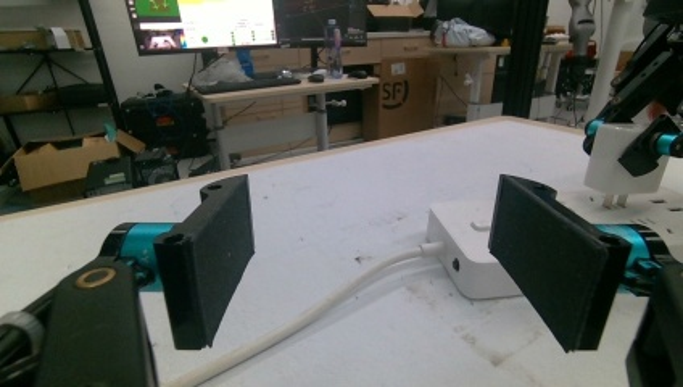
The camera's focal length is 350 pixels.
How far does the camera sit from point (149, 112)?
approximately 244cm
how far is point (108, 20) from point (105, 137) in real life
approximately 93cm
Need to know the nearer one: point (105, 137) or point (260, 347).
point (260, 347)
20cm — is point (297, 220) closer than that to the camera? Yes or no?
no
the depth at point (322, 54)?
approximately 198cm
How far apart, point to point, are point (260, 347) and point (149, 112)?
approximately 268cm
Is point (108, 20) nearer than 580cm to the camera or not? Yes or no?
yes
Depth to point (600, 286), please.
approximately 7cm
